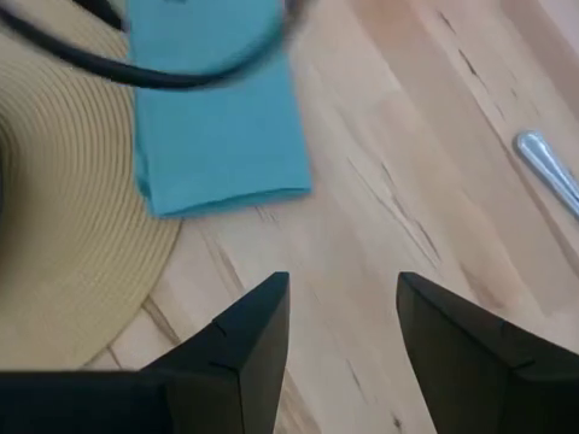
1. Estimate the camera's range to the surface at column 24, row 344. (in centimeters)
Roughly 28.2 cm.
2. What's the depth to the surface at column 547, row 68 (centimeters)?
Roughly 29.0 cm.
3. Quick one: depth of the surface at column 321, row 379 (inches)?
Roughly 10.5 in.
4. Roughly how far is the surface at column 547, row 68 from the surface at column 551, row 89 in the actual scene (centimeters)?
Roughly 1.8 cm.
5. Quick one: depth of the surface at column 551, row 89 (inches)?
Roughly 11.3 in.
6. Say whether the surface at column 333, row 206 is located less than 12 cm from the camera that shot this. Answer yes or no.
No.
